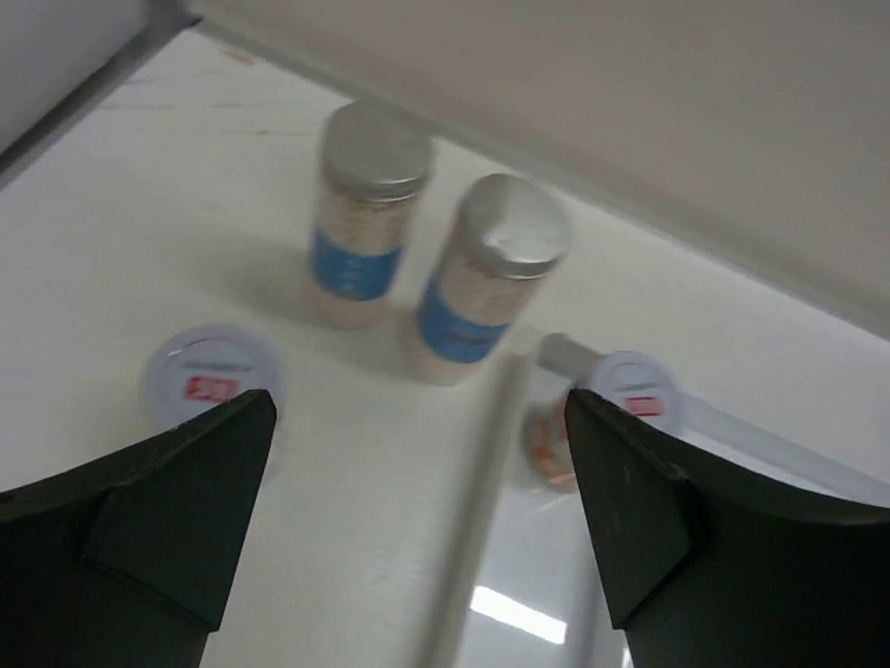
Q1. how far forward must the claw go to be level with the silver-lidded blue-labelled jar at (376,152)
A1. Looks like 16.0 cm.

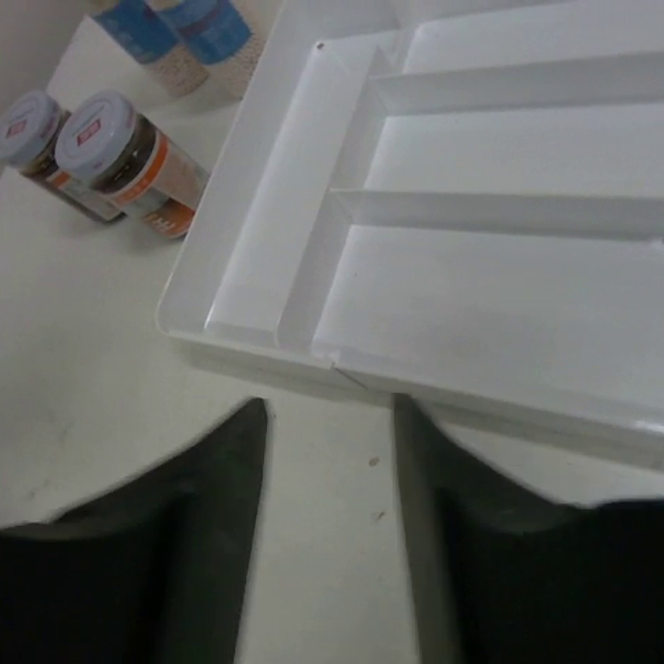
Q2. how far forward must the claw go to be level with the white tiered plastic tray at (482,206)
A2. Looks like 15.3 cm.

